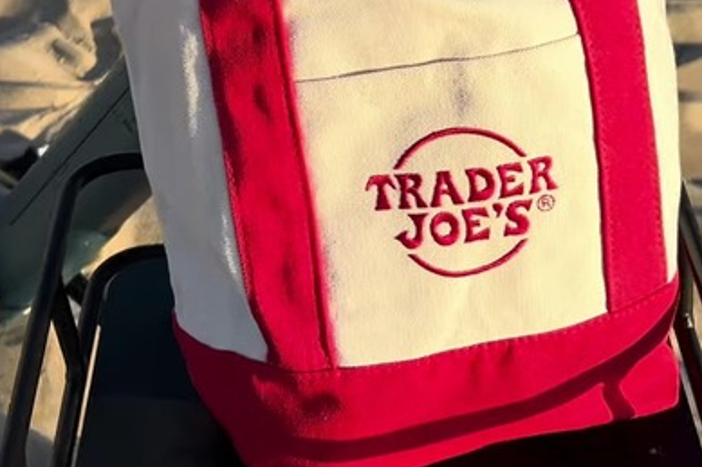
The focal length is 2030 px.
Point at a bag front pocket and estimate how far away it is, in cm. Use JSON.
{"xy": [455, 202], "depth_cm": 93.5}
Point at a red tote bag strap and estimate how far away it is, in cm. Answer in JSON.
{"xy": [605, 62], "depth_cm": 94.8}
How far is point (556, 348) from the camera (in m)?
0.978
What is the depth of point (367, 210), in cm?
93.6
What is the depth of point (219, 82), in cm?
92.1
